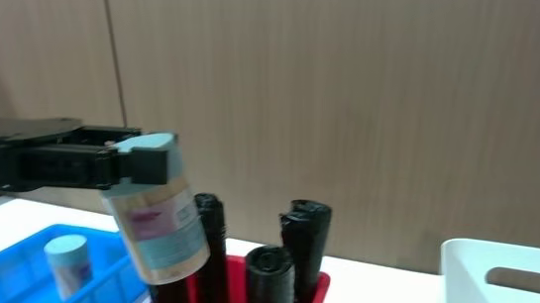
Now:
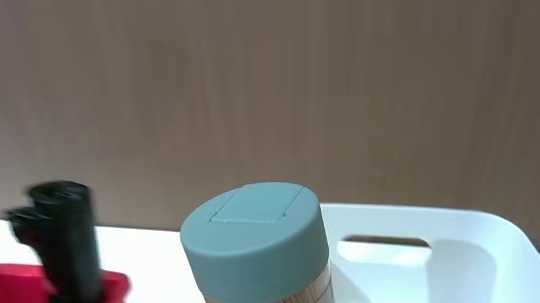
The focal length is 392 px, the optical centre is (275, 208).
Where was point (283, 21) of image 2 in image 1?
[453, 109]
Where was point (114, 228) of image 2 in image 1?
hidden
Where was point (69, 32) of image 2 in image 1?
[291, 104]
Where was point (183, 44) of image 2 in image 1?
[373, 118]
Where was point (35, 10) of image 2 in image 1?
[271, 89]
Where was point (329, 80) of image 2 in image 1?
[481, 153]
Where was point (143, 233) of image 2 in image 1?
hidden
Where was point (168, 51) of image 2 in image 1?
[361, 123]
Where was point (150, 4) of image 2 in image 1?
[355, 91]
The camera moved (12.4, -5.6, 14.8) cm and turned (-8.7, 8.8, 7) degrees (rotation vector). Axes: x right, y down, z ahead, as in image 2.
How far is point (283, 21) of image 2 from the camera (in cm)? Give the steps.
Match in image 1: (453, 109)
Lens distortion: small
Without the rotation = (453, 109) rotated by (8.7, -8.8, -7) degrees = (375, 32)
Shift in x = 375 - 283 = 92 px
Pixels from centre = 375 - 275 = 100 px
Depth = (focal length × move right - pixels from centre × move ahead) / shift = (392 × 12.4 - 100 × 14.8) / 92 = (4860.8 - 1480) / 92 = 3380.8 / 92 = 36.7 cm
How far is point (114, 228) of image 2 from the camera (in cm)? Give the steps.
Match in image 1: hidden, so can't triangulate
Depth by eye ≈ 53.4 cm
